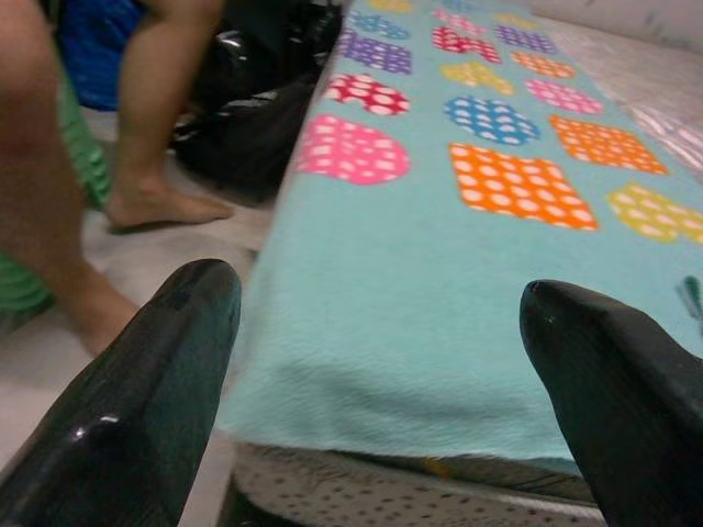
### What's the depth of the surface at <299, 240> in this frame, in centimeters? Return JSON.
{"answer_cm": 32.7}

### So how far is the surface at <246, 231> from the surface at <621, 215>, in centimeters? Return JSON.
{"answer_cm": 71.3}

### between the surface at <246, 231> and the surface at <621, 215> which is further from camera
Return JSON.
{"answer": "surface at <246, 231>"}

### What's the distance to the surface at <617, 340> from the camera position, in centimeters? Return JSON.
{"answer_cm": 6.8}

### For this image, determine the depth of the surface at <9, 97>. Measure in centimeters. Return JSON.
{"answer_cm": 36.9}

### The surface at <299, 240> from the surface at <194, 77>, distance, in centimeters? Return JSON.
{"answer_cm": 63.7}

